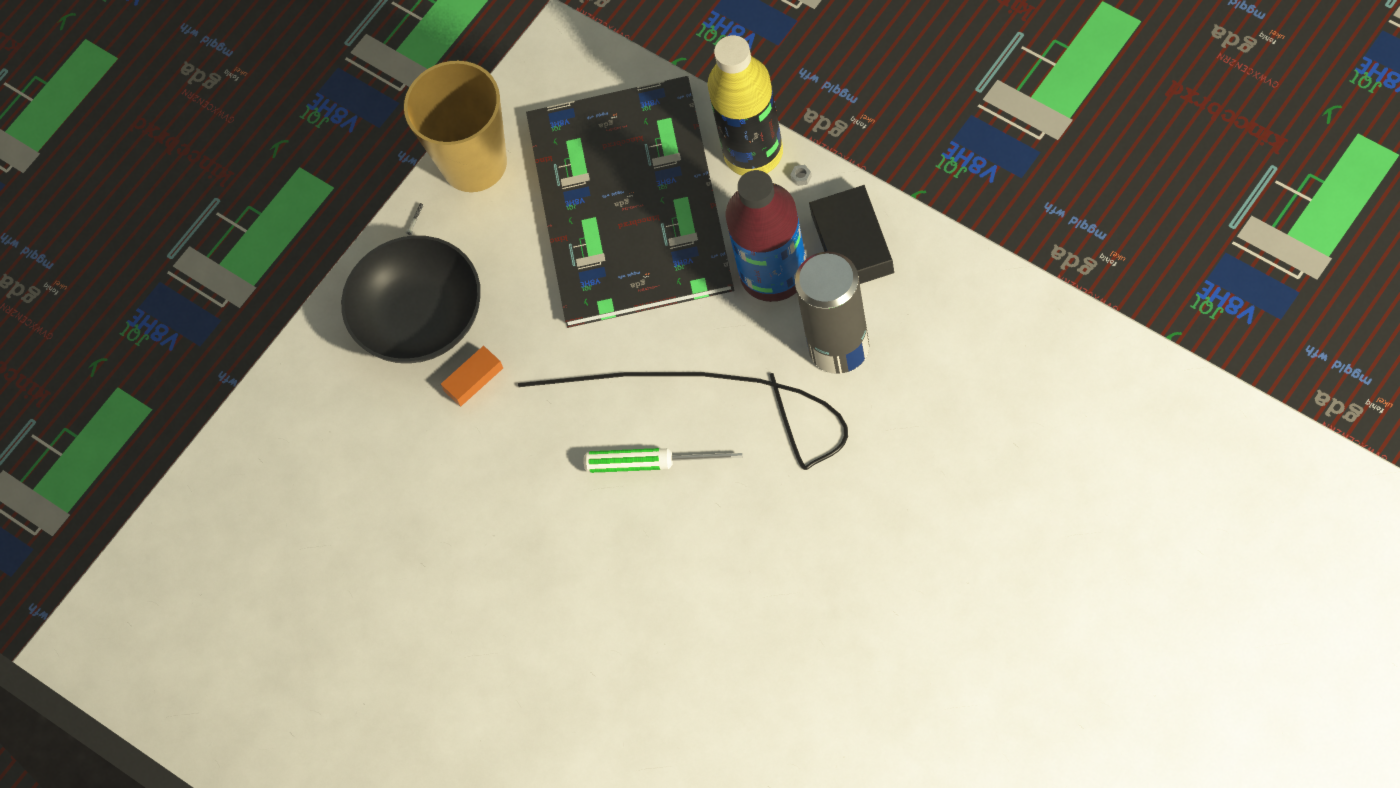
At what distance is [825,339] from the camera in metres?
2.711

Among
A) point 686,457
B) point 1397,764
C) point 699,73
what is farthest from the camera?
point 699,73

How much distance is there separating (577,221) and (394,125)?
33.09 inches

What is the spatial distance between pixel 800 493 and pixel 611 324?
9.38 inches

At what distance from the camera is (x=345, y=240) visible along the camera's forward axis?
3591 mm

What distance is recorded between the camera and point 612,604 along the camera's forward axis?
270.6cm

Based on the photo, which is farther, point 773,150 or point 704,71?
point 704,71

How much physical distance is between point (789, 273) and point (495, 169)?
29.6cm

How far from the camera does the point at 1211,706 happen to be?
2.603 meters

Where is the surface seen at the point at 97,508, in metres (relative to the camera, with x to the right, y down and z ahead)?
(-0.656, 0.125, 3.483)

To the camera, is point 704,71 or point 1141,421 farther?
point 704,71

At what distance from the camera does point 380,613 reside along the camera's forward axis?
8.951ft

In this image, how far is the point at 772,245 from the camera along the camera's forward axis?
2.721m

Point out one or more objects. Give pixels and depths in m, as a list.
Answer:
- bottle (765, 237): 2.712 m
- nut (801, 170): 2.861 m

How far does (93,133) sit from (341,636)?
116.4 cm

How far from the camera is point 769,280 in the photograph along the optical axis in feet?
9.106

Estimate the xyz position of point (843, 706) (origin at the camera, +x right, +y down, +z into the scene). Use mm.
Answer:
(119, 258, 2642)

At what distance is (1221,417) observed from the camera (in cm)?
271.3
